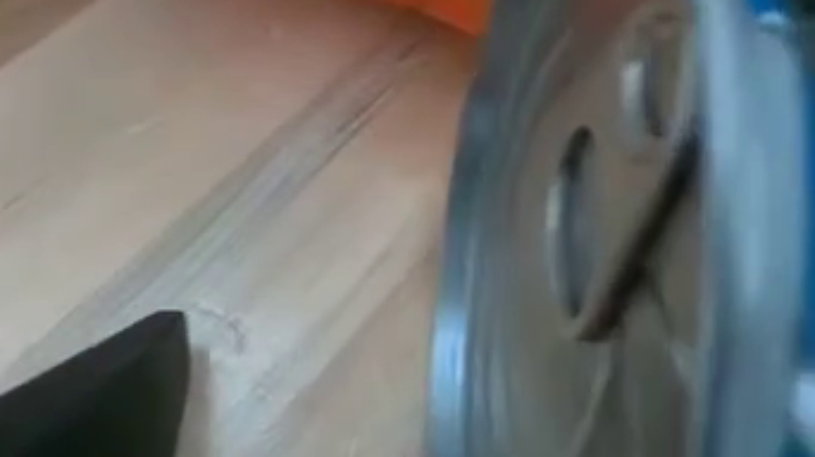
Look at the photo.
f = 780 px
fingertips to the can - 2.8 inches.
